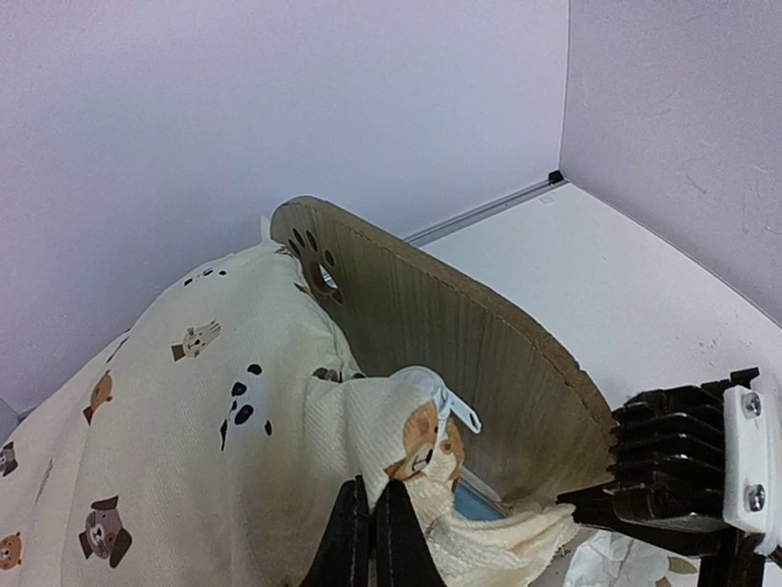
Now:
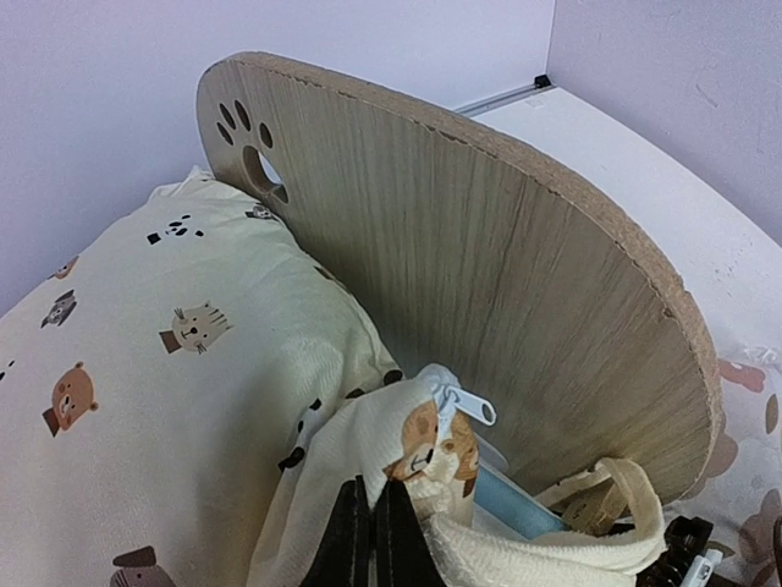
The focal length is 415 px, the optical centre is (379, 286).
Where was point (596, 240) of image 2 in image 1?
[523, 343]
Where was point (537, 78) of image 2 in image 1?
[550, 174]
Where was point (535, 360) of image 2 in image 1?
[506, 415]
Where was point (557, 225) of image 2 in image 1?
[503, 335]
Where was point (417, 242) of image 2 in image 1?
[430, 340]
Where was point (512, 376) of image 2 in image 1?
[494, 427]
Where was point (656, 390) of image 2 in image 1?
[574, 431]
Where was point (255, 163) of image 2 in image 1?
[317, 272]
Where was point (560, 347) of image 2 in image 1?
[517, 406]
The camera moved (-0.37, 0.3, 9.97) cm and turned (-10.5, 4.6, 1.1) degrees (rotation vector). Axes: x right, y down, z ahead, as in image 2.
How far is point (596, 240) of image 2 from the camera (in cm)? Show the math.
Match in image 1: (523, 343)
Lens distortion: too large to triangulate
Estimated depth ≈ 10.2 cm
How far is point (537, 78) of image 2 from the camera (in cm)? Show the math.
Match in image 1: (550, 174)
Lens distortion: too large to triangulate
Estimated depth ≈ 67.4 cm
